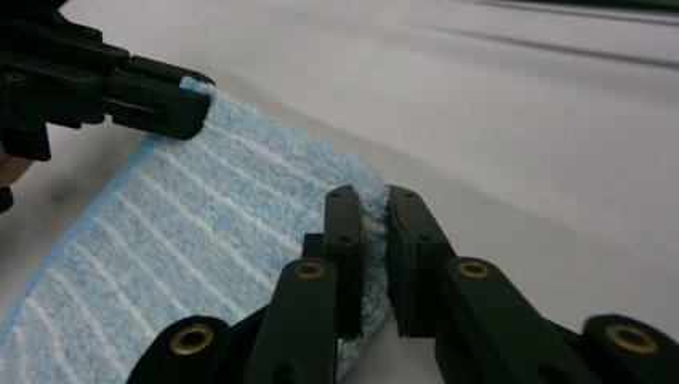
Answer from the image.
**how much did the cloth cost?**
can't tell from the photo

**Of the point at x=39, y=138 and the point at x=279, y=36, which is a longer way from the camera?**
the point at x=279, y=36

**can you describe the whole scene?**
a fuzzy light blue cloth with white stripes is held up by black grippers, one at the upper left and one in the foreground. the grippers have brass-colored rings at their joints. behind them is a plain, pale grey-white surface with some soft shadows.

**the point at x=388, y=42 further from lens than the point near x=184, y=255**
yes

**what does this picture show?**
two black robot grippers are holding a light blue cloth with white stripes over a pale surface.

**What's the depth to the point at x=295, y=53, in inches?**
7.9 inches

